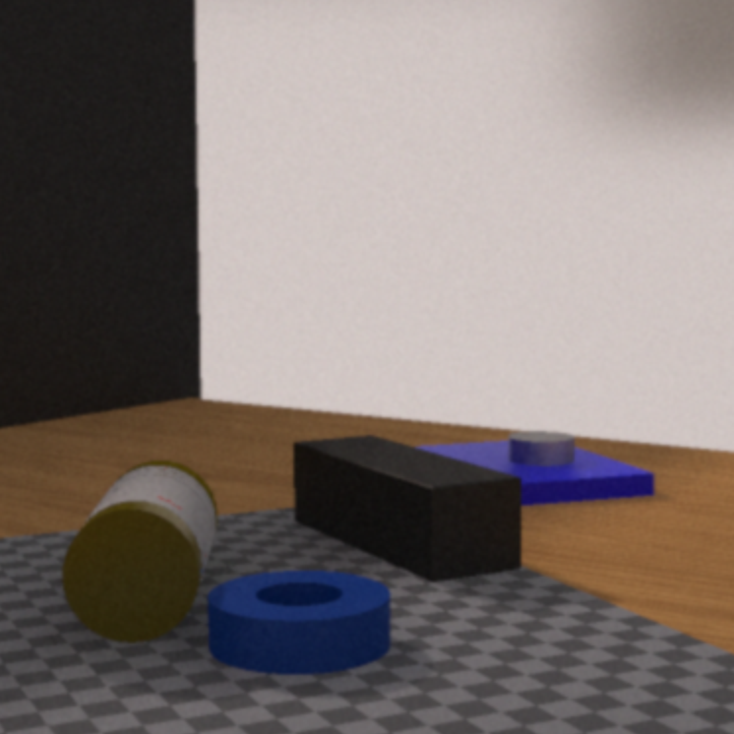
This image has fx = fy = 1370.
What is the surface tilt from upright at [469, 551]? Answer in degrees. 0
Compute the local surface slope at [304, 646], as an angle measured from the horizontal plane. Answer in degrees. 90
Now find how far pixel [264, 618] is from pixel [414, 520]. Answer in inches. 5.5
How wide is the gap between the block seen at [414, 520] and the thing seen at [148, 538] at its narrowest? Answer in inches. 2.4
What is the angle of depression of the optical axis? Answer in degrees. 6
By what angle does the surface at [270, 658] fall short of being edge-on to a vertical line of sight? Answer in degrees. 0
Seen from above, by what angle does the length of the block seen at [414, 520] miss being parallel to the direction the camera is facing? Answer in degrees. 29
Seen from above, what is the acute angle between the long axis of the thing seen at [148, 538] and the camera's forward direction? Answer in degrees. 2
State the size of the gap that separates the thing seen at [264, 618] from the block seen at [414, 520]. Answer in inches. 2.6
